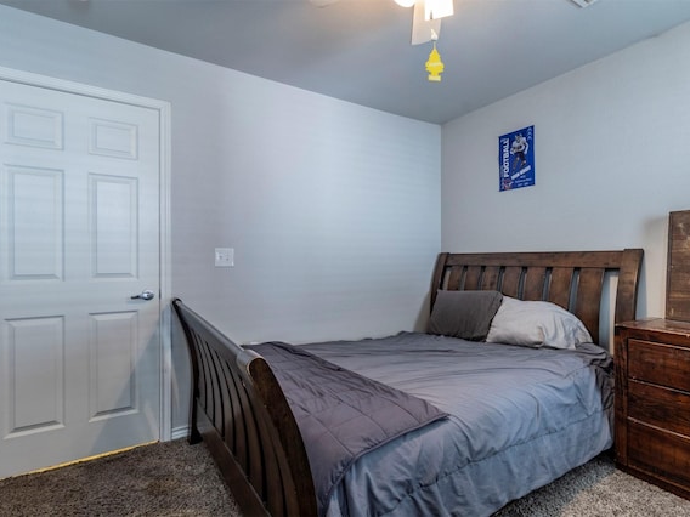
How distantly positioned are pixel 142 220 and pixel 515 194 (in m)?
2.69

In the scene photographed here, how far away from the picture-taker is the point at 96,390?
6.81 feet

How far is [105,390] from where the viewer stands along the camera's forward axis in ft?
6.89

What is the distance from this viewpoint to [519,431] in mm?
1493

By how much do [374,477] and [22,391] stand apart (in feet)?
6.40

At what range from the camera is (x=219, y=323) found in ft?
7.95

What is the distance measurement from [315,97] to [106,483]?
274 centimetres

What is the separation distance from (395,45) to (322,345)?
1953 mm

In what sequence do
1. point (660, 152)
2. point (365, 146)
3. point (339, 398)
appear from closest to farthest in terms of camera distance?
point (339, 398)
point (660, 152)
point (365, 146)

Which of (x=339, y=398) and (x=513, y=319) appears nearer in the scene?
(x=339, y=398)

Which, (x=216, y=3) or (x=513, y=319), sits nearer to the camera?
(x=216, y=3)

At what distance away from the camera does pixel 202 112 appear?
239cm

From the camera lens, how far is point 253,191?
8.36 ft

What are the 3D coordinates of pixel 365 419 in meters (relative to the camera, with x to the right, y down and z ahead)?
(0.07, 0.54, 1.24)

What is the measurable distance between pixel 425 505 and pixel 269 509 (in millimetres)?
505

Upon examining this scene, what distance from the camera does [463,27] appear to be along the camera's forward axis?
6.62 feet

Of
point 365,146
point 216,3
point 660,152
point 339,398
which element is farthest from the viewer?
point 365,146

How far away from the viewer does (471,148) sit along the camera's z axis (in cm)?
323

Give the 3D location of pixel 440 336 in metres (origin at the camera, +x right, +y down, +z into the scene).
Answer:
(0.72, 0.59, 2.77)

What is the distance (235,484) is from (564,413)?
1.50 metres

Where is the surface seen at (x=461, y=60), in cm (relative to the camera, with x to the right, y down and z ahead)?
(74, -127, 235)

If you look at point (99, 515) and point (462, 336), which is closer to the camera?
point (99, 515)

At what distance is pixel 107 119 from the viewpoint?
83.3 inches
